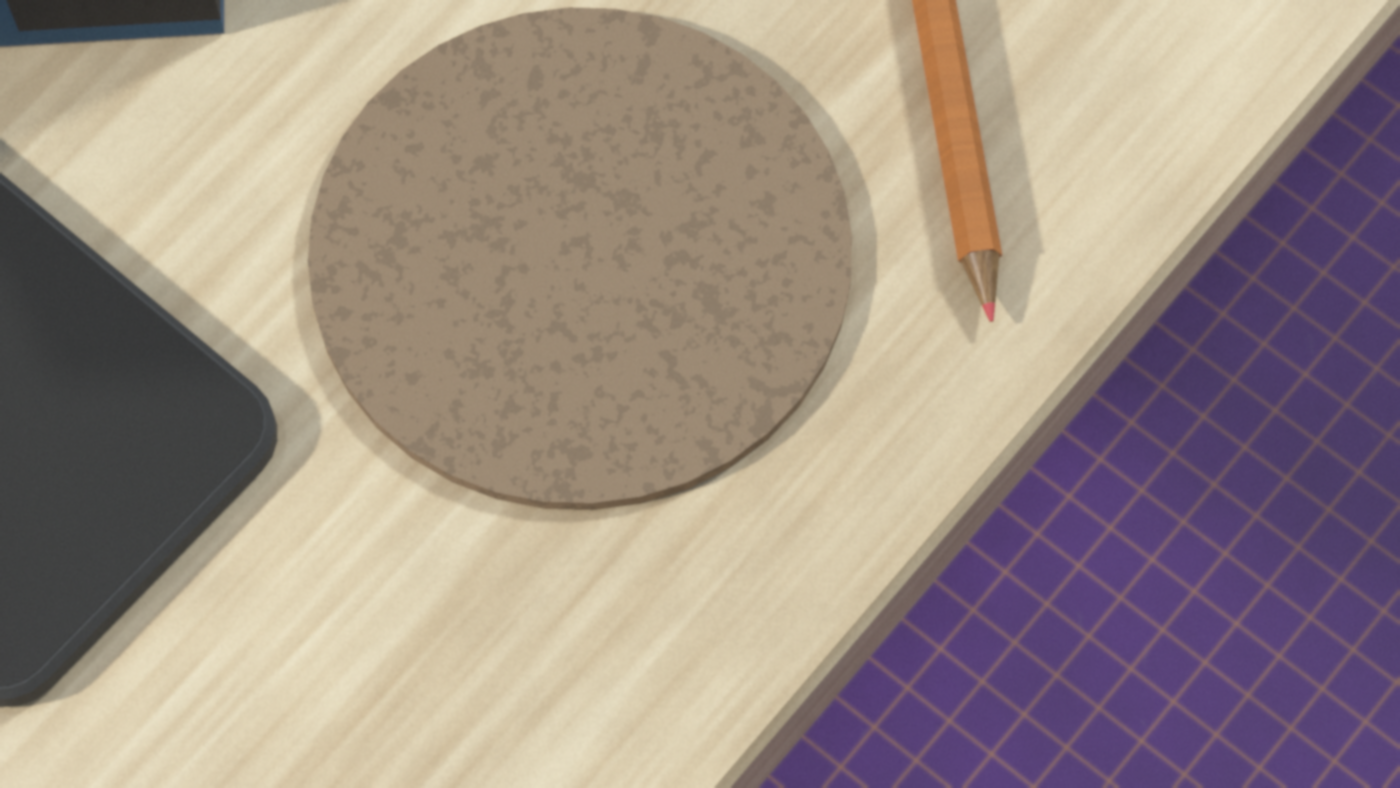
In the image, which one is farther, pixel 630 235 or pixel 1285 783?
pixel 1285 783

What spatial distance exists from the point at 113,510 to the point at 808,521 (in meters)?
0.129

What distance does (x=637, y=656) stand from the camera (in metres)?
0.589

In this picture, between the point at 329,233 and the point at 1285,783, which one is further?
the point at 1285,783

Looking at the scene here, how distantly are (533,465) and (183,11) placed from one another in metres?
0.116

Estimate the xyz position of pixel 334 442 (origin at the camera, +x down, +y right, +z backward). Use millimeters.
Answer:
(9, -69, -604)

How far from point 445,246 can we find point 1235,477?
3.091 feet

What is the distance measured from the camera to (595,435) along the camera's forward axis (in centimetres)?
60.1

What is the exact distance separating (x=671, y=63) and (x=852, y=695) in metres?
0.862

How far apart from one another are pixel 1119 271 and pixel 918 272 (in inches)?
1.53

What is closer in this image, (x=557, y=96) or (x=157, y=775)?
(x=157, y=775)

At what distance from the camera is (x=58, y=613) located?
0.583 metres

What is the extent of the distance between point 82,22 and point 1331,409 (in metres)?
0.988

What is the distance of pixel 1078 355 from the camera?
612 mm

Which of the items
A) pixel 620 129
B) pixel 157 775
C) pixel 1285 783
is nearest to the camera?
pixel 157 775

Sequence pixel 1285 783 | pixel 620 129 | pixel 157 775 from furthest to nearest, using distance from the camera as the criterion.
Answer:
pixel 1285 783 → pixel 620 129 → pixel 157 775

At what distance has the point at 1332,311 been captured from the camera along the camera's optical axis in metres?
1.537

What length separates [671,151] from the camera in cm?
62.3

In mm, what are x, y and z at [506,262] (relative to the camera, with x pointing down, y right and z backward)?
(-25, -37, -614)

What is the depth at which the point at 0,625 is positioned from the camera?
0.582 metres

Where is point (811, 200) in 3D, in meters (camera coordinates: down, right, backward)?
(-0.037, 0.022, -0.619)

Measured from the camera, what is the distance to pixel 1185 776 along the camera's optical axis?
145.1cm

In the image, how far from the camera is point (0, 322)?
1.982 ft
